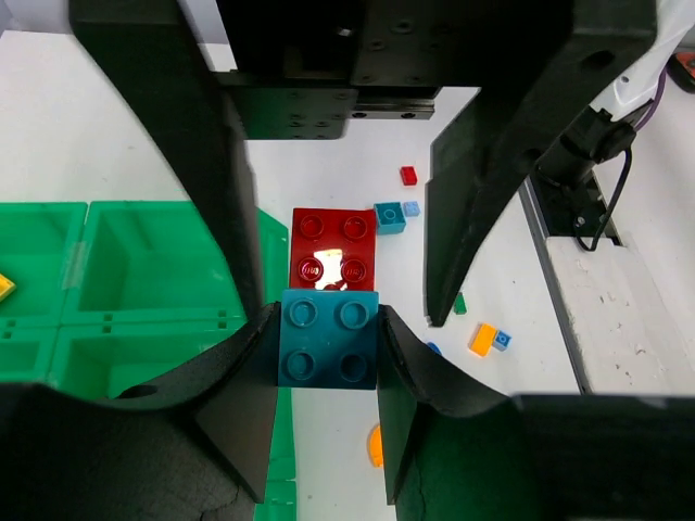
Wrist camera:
[INFO] the red brick seen at (333, 248) or the teal brick seen at (329, 326) nearer camera: teal brick
[INFO] the spot at pixel (91, 115) distance from viewpoint (m): 0.53
[INFO] depth of the spot at pixel (290, 402) (m): 0.37
[INFO] depth reading for the spot at pixel (329, 484) (m): 0.37
[INFO] nearer of the spot at pixel (422, 92) and the spot at pixel (192, 76): spot at pixel (192, 76)
[INFO] the spot at pixel (186, 319) depth (m): 0.34
